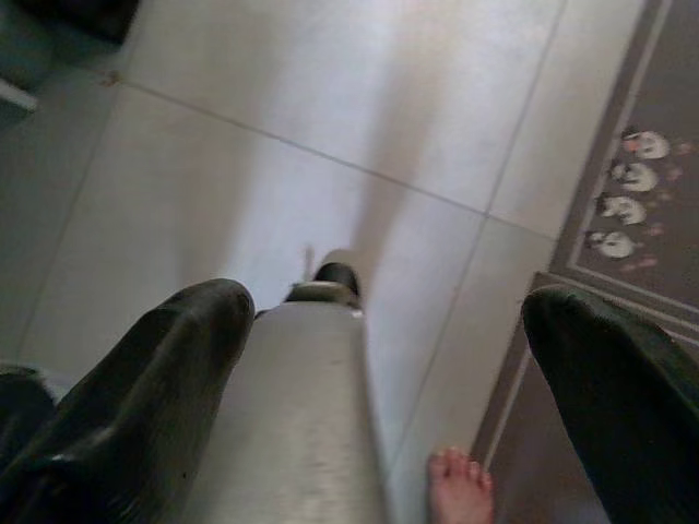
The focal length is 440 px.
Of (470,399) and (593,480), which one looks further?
(470,399)

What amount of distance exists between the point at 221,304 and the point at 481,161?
62.1 centimetres

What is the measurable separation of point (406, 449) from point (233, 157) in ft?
1.684

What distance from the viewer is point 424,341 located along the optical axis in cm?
66.0

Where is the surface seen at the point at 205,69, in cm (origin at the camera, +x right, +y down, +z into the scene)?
(-21.3, -27.7, 65.3)

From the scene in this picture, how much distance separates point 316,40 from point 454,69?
210mm

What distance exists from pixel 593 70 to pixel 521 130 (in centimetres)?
14.0

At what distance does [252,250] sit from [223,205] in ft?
0.261

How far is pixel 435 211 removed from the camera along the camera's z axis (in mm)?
654

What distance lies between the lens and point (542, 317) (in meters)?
0.095

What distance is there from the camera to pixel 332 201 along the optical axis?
25.63 inches

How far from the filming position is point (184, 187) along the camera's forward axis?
0.654 m

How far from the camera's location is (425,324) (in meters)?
0.659

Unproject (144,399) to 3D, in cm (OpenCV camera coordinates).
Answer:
(-2.8, 2.0, 6.0)

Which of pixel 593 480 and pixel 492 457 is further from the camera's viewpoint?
pixel 492 457

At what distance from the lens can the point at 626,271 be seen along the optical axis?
65.5 centimetres

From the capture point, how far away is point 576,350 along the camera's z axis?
83 mm

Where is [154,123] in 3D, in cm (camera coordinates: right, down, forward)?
(-29.1, -19.6, 65.5)

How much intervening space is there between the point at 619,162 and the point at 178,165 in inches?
25.91

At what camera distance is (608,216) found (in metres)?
0.654

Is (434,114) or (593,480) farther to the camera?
(434,114)
